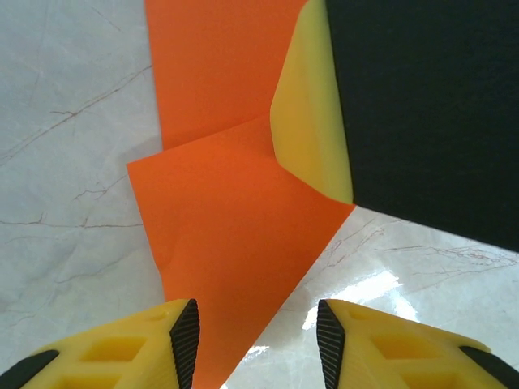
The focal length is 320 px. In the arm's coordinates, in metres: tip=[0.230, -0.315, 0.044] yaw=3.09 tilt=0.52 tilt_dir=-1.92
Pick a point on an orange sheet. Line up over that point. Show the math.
Orange sheet: pixel (237, 228)
Spot straight below the gripper: (246, 295)
Gap right in the picture ≈ -0.003 m
Gap up in the picture ≈ 0.024 m
Picture right, in the arm's axes = (cos(yaw), sin(yaw)) = (cos(3.09), sin(3.09)) = (-0.999, 0.052)
Picture up, in the arm's axes = (-sin(yaw), cos(yaw)) = (-0.052, -0.999)
Move = gap right × picture right + gap up × picture up = -0.003 × (-0.999, 0.052) + 0.024 × (-0.052, -0.999) = (0.002, -0.024) m
New position = tip + move = (0.230, -0.315) + (0.002, -0.024) = (0.232, -0.339) m
Length of the move = √(0.002² + (-0.024)²) = 0.024 m
Lined up before moving (within 0.02 m)? 0.024 ≥ 0.02, so no
